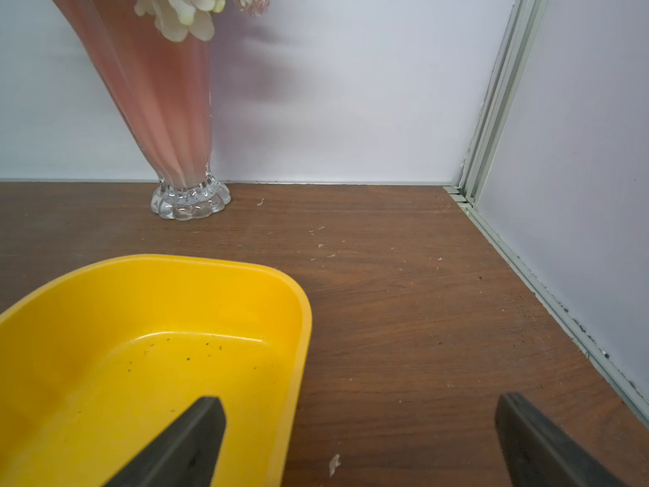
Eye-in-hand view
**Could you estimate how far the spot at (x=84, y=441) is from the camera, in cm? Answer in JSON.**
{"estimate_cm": 18}

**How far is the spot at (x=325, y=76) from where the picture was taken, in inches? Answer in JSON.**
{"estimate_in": 16}

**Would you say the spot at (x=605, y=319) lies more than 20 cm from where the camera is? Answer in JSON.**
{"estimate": true}

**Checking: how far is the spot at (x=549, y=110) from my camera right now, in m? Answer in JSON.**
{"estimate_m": 0.34}

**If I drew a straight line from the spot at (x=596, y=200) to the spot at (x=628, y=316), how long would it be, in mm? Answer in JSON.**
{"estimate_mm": 117}

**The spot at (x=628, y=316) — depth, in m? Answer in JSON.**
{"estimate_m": 0.25}

